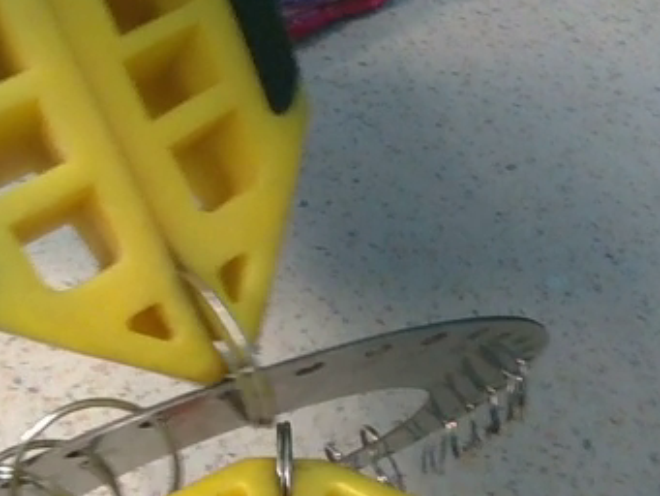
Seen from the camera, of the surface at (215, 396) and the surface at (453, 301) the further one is the surface at (453, 301).
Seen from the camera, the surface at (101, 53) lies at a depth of 0.081 m.
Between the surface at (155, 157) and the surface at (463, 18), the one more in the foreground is the surface at (155, 157).
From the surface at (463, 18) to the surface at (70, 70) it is 0.382 m.
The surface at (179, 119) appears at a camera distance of 0.088 m.
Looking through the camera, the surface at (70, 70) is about 0.079 m away.
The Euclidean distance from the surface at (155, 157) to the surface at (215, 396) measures 0.035 m.
